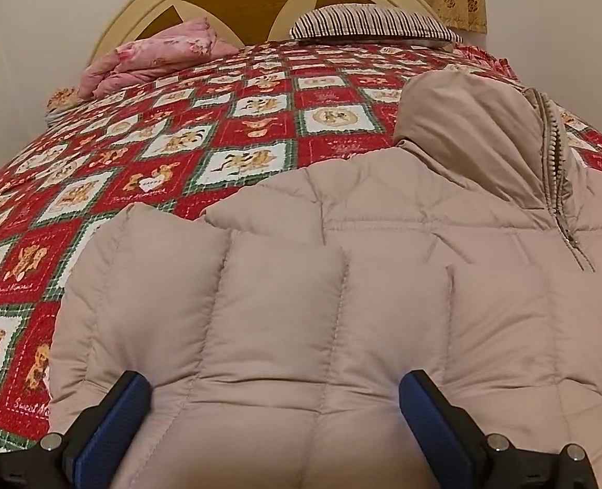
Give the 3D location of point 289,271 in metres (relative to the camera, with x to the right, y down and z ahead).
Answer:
(-0.004, 0.010, 0.120)

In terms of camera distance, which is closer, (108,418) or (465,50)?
(108,418)

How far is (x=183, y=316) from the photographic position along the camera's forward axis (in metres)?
0.105

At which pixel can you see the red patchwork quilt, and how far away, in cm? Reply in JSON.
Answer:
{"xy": [60, 215], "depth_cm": 24.4}

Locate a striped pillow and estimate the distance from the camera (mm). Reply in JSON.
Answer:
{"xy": [373, 21], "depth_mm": 919}

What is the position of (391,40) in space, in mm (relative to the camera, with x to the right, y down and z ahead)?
(339, -744, 949)

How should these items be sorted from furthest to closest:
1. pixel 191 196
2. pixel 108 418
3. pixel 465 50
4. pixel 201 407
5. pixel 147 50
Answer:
pixel 465 50
pixel 147 50
pixel 191 196
pixel 201 407
pixel 108 418

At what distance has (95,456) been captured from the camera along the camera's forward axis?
55 mm

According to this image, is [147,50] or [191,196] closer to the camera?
[191,196]

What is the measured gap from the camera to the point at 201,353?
100 millimetres

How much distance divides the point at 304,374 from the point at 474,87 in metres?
0.209

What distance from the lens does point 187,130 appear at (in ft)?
1.202

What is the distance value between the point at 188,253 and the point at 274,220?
0.051 meters

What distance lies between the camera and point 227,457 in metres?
0.074

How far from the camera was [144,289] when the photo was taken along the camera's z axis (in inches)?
4.20

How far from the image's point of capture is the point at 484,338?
97 mm

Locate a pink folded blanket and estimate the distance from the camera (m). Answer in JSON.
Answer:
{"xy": [154, 55], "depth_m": 0.865}

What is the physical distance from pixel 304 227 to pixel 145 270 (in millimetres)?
74

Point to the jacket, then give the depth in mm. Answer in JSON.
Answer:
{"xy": [373, 248], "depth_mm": 138}

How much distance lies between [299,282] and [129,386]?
0.070 meters

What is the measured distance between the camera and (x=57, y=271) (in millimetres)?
184
